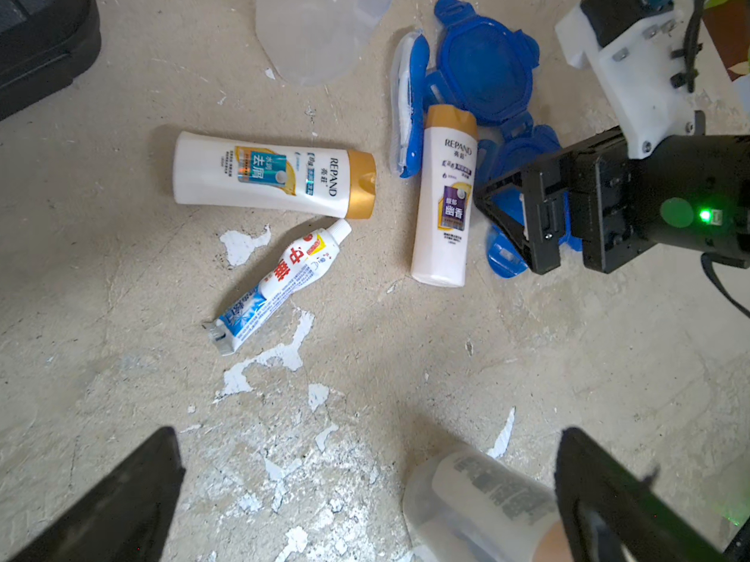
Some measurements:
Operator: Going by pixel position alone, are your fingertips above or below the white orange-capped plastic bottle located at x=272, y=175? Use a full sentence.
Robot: The fingertips appear below the white orange-capped plastic bottle located at x=272, y=175 in the 2D image.
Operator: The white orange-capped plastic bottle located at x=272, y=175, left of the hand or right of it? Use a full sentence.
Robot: In the photo, the white orange-capped plastic bottle located at x=272, y=175 is found to the left of the gripper.
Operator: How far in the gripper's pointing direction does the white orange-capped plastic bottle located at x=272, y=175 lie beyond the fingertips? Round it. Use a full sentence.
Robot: In the gripper's forward direction, the gap from the tips to the white orange-capped plastic bottle located at x=272, y=175 measures 16 centimetres.
